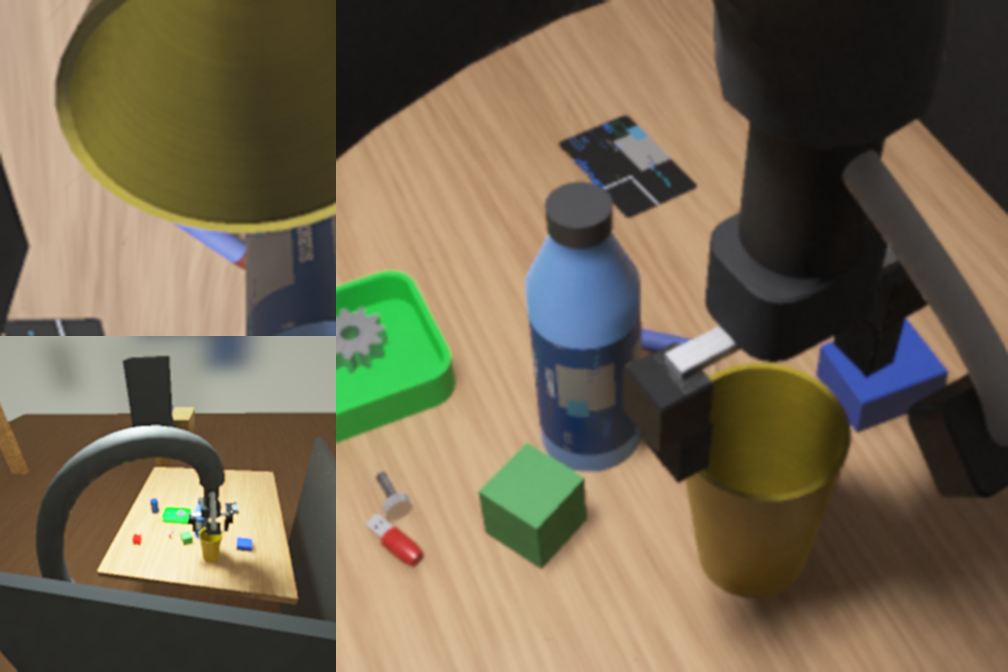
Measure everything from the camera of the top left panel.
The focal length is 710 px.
Query: How much further from the lens than the spot at <114, 205> is the spot at <190, 310>?
A: 5.8 cm
B: 2.8 cm
Result: A
Query: How much further from the lens than the cup at <242, 50> is the spot at <48, 258>?
A: 29.7 cm
B: 7.7 cm
C: 15.1 cm
Result: C
Query: How far into the scene is the spot at <25, 75>, counting from the camera?
A: 9.8 cm
B: 13.8 cm
C: 27.6 cm
D: 19.5 cm
Result: C
Query: How far apart are the cup at <242, 50> and the spot at <190, 310> in real space, point to point?
A: 20.7 cm
B: 30.7 cm
Result: A
